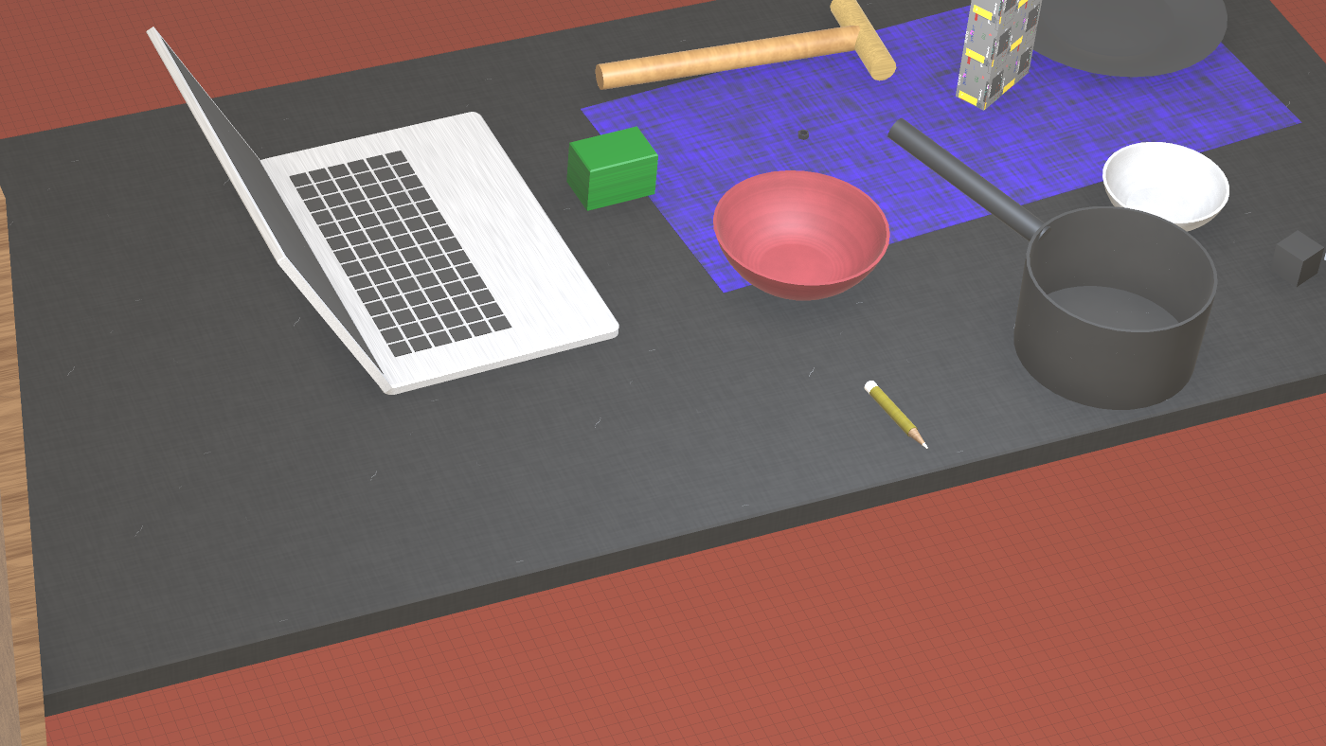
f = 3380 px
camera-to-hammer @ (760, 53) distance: 11ft
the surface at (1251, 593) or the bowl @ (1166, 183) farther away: the surface at (1251, 593)
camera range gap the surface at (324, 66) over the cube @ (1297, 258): 4ft
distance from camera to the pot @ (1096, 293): 10ft
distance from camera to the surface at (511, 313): 10ft
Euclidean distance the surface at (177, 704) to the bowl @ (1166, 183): 4ft
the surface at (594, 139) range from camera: 10ft
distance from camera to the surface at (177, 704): 11ft
